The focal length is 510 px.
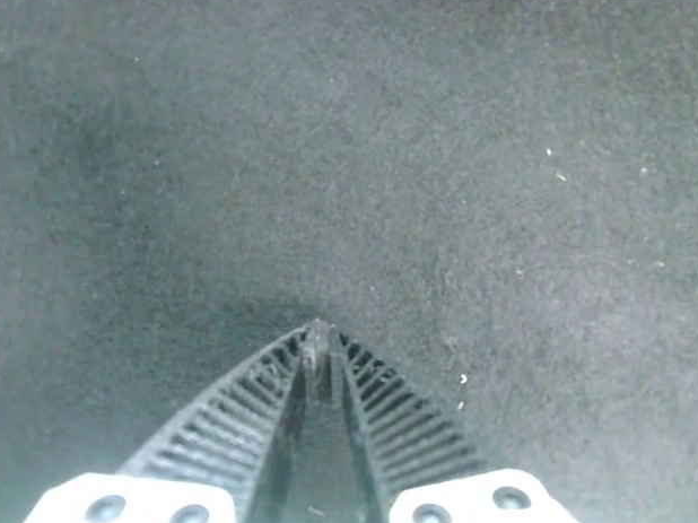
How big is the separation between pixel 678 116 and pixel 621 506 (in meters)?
0.11

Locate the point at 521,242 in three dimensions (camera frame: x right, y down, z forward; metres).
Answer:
(0.051, -0.006, 0.149)

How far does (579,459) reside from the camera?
5.46 inches

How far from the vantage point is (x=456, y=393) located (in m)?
0.15

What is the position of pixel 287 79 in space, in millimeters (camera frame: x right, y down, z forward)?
(-20, -59, 167)

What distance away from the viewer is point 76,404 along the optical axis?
0.16 metres

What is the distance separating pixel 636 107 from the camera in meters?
0.15

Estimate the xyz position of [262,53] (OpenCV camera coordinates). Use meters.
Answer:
(-0.028, -0.068, 0.169)

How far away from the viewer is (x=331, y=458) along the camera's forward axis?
0.14 meters

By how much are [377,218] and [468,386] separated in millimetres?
56

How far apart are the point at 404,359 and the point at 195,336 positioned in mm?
62

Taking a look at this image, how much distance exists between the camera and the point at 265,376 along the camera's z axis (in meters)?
0.11

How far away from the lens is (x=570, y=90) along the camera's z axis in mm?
154

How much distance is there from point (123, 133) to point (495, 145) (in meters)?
0.12

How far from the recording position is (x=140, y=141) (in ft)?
0.56

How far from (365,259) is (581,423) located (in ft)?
0.25

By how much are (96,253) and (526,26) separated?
0.503 feet

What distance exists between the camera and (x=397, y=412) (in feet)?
0.32
